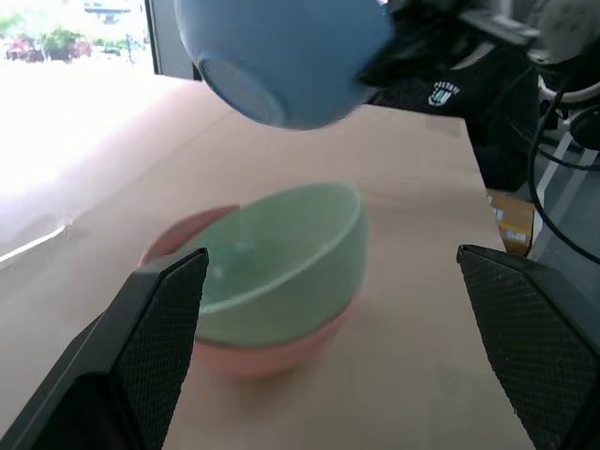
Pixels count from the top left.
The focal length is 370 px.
the camera and the surface at (505, 37) more than 50 cm apart?
Answer:
no
the camera and the pink bowl seen at (273, 352) more than 40 cm apart?
Answer:
no
the camera and the surface at (69, 185) more than 17 cm apart?
Answer:
yes
the camera and the surface at (79, 238) more than 45 cm apart?
Answer:
no
the camera and the surface at (542, 341) more than 10 cm apart?
Answer:
no
the camera and the surface at (326, 321) more than 30 cm apart?
Answer:
no
Depth of the surface at (7, 321) from the viewer, in cm? Digits only.
Answer:
24.7
How much distance lies between the surface at (326, 321) and the pink bowl seen at (273, 352), point to point, in cm? Digits only.
Answer:
3.1
